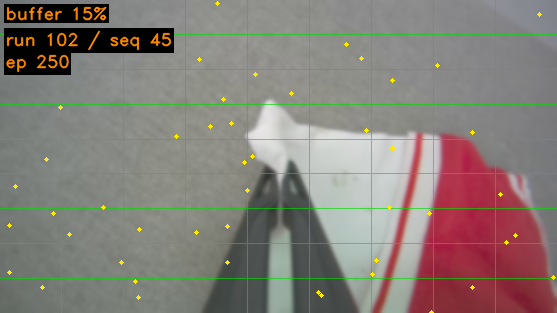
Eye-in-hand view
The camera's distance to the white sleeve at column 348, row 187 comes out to 4.9 inches.
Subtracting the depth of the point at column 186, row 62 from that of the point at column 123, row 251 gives -0.8 inches.
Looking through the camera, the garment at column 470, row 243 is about 4.9 inches away.
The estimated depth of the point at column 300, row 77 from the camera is 5.4 inches.
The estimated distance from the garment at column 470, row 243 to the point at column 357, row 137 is 3.7 inches.
